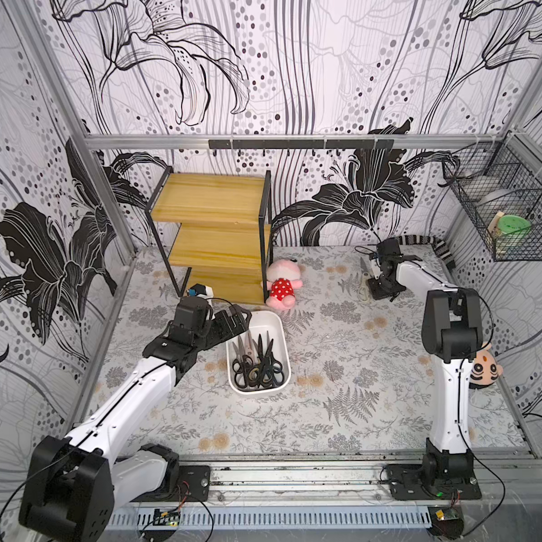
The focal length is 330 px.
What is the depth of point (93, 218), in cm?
102.4
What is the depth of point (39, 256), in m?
0.786
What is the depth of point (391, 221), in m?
1.195
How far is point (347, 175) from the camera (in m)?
1.058
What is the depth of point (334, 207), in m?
1.143
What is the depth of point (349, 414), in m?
0.854
